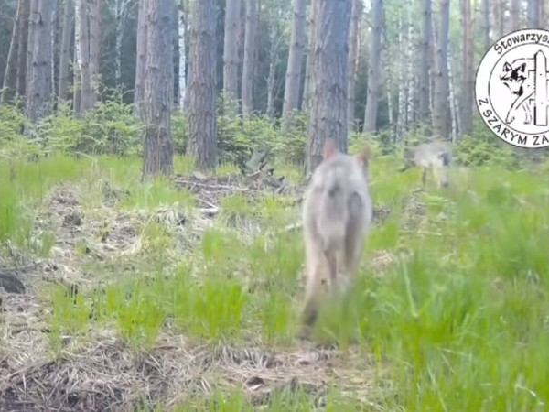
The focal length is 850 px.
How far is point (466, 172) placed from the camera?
1105 cm

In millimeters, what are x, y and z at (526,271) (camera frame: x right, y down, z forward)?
(1598, 415, 5468)

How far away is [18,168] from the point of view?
32.2ft

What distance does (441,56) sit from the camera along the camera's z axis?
22136mm

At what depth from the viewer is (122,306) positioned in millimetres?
5392

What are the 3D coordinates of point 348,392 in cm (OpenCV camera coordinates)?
(38, 96, 440)

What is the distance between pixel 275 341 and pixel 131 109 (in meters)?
15.6

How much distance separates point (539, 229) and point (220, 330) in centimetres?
253

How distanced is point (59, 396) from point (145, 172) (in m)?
6.48

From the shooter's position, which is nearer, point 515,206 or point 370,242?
point 370,242

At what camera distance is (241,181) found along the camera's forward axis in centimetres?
1087

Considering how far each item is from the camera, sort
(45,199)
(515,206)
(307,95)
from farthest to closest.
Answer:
1. (307,95)
2. (45,199)
3. (515,206)

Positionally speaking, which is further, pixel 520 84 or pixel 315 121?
pixel 315 121

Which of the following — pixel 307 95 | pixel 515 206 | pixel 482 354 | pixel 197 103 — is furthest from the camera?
pixel 307 95

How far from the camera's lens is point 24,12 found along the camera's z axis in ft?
94.3

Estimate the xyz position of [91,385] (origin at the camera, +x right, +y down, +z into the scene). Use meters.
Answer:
(-1.07, 1.05, 4.94)

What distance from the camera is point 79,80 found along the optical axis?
27.4m

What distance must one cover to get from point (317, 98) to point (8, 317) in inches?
173

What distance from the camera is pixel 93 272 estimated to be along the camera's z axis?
661 cm

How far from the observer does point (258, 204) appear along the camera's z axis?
853cm

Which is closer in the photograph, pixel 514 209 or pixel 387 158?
pixel 514 209

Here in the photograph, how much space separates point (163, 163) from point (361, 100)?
1420 inches

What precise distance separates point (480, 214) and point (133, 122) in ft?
33.4
